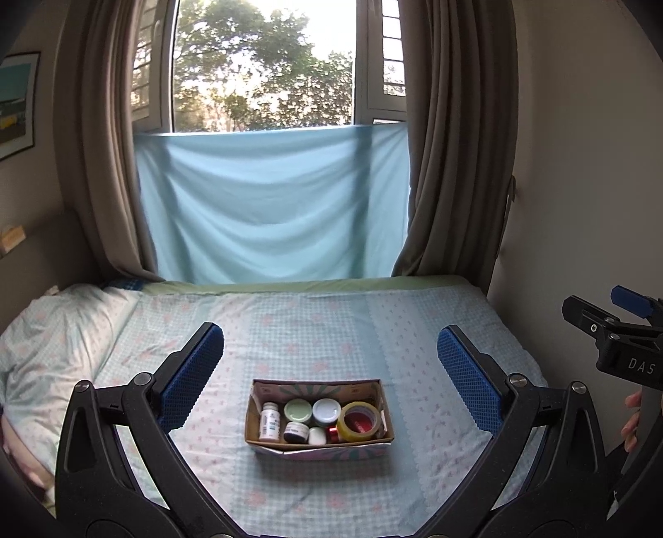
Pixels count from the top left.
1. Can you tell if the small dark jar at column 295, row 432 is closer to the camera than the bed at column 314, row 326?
yes
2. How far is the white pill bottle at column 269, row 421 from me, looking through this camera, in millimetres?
About 498 millimetres from the camera.
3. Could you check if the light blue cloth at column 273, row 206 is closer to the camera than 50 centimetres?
no
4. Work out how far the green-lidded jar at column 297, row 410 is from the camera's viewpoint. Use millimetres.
About 539 millimetres from the camera.
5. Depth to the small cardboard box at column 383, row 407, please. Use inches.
20.1 inches or so.
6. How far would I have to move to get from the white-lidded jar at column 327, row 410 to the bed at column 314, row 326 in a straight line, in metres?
Approximately 0.343 metres.
